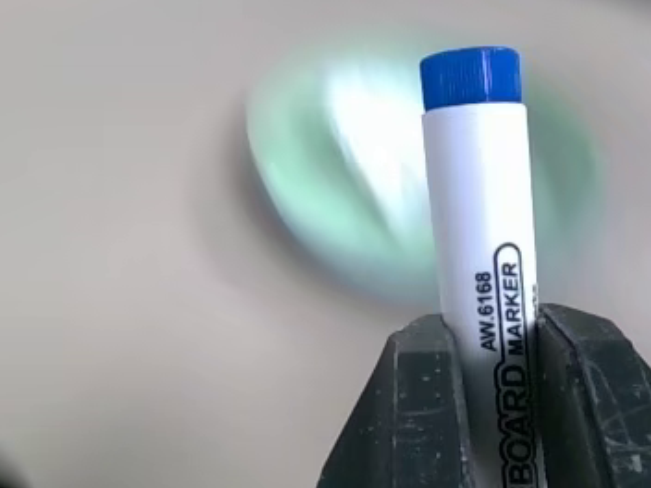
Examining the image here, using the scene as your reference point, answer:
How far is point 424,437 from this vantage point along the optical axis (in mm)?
68

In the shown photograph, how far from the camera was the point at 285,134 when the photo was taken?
36.9 cm

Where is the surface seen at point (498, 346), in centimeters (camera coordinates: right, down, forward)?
(2.2, 1.3, 9.2)

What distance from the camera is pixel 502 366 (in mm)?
91

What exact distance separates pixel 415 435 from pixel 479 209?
0.04 meters

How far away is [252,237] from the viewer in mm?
347

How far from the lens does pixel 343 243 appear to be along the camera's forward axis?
0.33 meters

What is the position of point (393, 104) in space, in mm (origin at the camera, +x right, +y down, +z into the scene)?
(37, -75, 390)

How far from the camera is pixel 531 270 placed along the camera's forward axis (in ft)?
0.31

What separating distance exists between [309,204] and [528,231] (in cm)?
24.9

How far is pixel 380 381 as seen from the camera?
0.268ft

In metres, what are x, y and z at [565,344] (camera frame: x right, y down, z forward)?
(0.028, 0.012, 0.082)

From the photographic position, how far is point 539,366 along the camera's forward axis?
9.0 cm

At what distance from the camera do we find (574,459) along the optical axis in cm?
6.9
